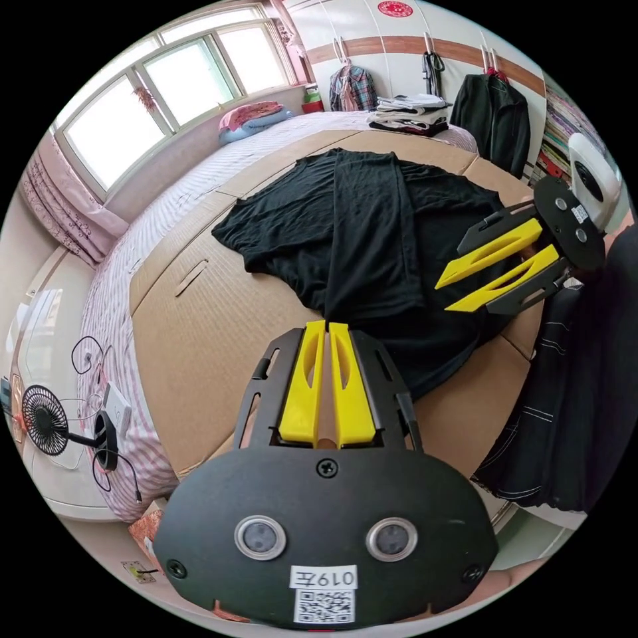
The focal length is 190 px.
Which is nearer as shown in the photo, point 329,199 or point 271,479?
point 271,479

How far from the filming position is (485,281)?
0.696ft

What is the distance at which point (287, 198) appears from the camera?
0.394m

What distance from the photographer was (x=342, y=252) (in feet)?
0.905

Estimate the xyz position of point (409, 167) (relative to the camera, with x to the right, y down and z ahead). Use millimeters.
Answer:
(224, -394, 348)

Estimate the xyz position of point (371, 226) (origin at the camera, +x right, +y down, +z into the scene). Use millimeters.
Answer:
(84, -162, 285)

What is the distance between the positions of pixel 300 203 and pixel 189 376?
0.410 metres

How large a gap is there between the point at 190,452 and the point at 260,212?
517mm

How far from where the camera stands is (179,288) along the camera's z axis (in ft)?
1.227

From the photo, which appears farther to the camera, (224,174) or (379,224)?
(224,174)

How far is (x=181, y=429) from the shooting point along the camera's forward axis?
231mm

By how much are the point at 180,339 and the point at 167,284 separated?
0.216 meters

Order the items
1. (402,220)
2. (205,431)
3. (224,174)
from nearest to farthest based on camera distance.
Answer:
(205,431) < (402,220) < (224,174)

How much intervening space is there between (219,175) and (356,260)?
1.095 m

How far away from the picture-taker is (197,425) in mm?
229

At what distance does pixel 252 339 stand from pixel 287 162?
67.2cm

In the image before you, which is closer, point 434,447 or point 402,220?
point 434,447

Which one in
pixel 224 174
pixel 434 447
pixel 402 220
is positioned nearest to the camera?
pixel 434 447

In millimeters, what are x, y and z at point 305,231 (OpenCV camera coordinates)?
(-29, -168, 323)

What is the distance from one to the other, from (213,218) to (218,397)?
525 mm

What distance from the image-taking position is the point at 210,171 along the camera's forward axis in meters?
0.902

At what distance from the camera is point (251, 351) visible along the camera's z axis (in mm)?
258

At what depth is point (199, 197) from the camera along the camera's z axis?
69.1 centimetres
